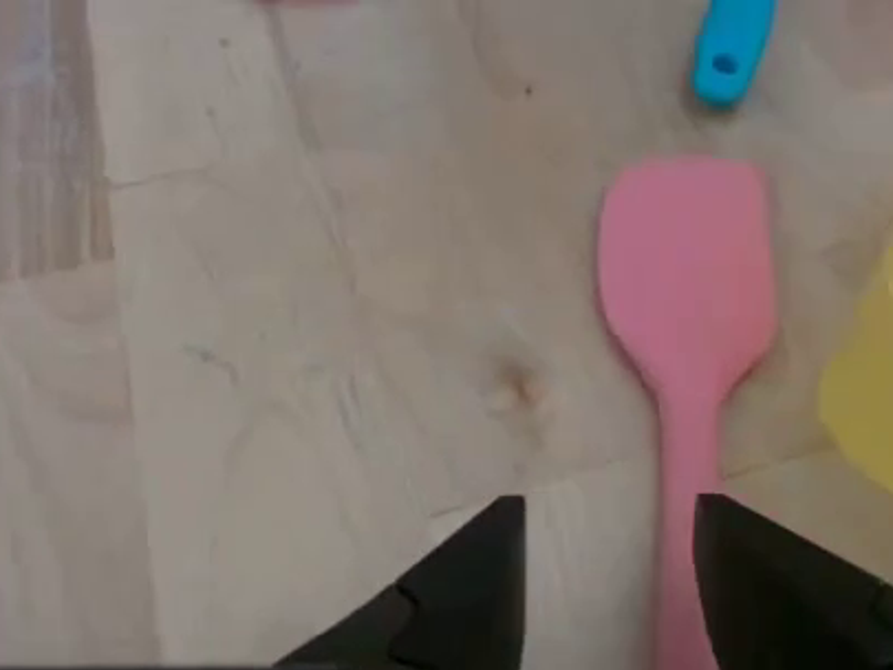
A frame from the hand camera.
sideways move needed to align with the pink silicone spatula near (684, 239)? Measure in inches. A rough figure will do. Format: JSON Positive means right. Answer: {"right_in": 1}
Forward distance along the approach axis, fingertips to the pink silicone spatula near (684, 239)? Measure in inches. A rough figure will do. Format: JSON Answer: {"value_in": 3}
